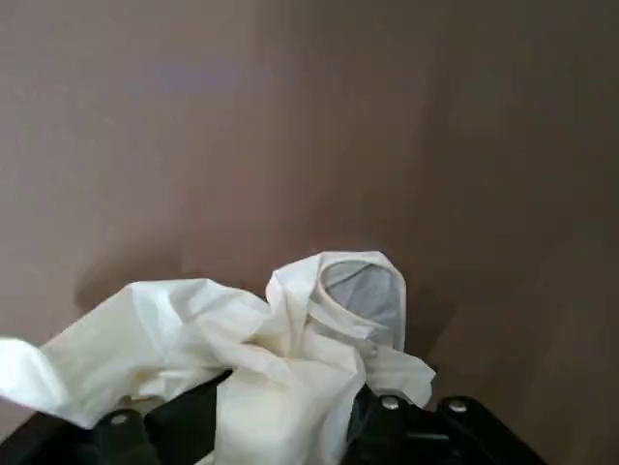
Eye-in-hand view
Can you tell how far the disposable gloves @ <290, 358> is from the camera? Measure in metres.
0.109 metres.

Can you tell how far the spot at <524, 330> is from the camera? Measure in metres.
0.181 metres.

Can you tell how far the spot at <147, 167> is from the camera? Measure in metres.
0.109 metres.

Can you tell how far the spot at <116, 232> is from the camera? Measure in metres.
0.113 metres.

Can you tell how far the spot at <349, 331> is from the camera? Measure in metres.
0.121 metres.

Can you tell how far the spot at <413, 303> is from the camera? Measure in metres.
0.155 metres.

